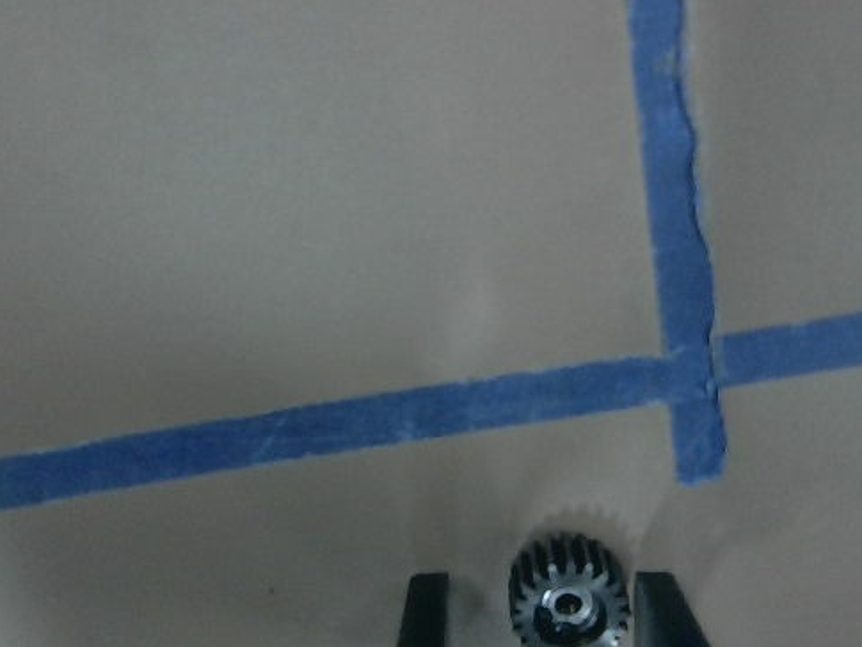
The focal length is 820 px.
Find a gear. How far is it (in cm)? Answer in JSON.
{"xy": [569, 607], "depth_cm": 15.5}
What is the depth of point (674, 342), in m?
0.146
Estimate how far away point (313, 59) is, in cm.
13.3
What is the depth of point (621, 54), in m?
0.133
